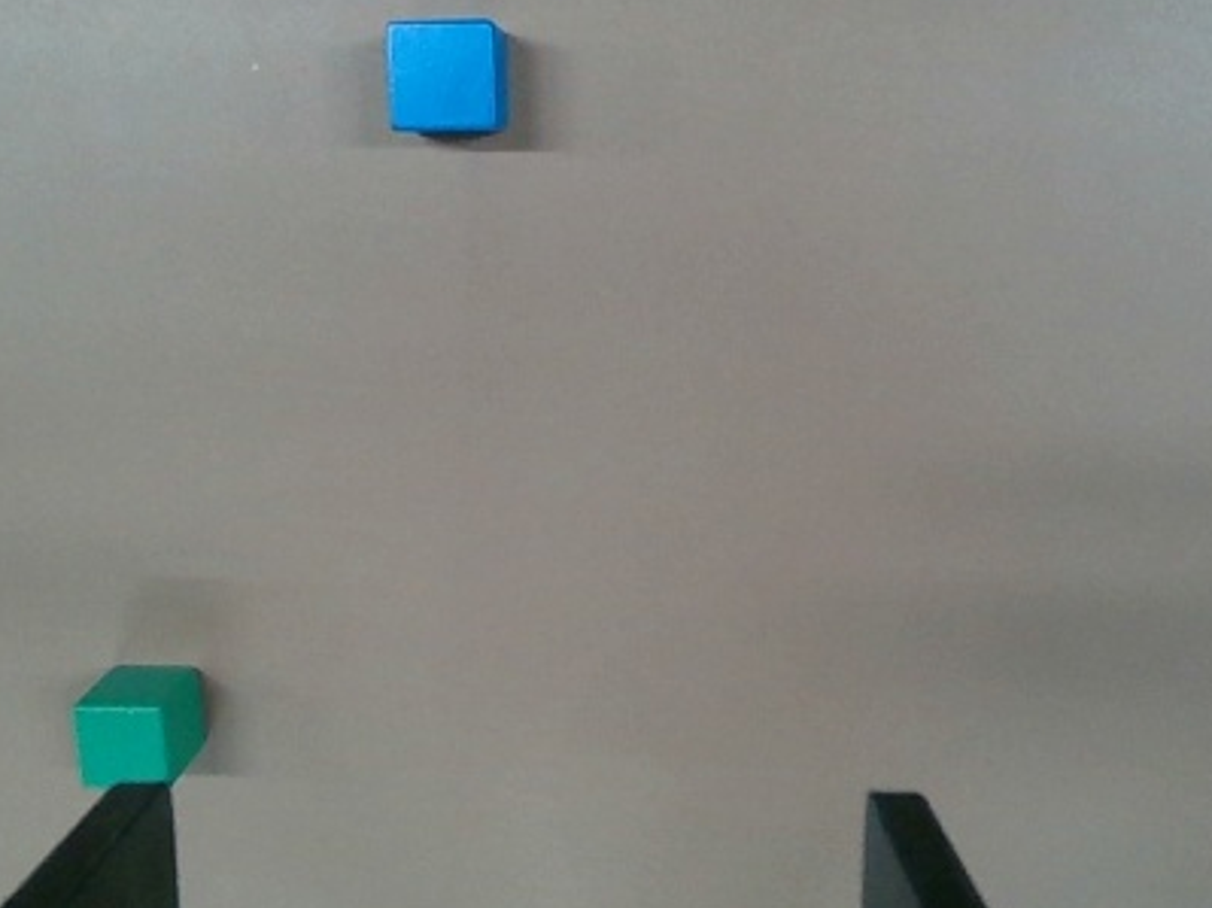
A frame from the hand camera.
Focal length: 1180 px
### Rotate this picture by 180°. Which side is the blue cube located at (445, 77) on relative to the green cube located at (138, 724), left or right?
left

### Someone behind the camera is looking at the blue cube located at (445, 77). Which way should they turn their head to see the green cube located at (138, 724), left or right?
left

